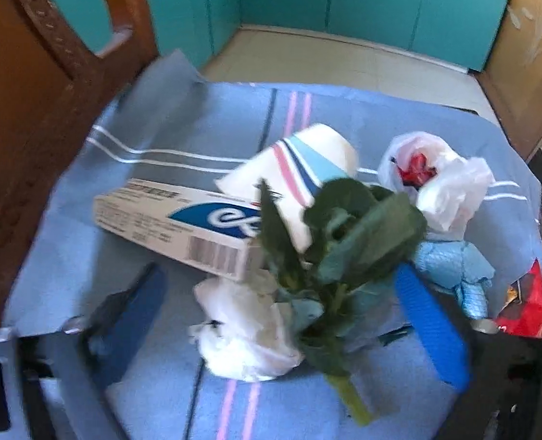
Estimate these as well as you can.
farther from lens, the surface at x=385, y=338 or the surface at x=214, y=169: surface at x=214, y=169
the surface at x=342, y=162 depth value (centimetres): 19.6
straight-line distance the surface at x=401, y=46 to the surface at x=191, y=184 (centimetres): 139.3
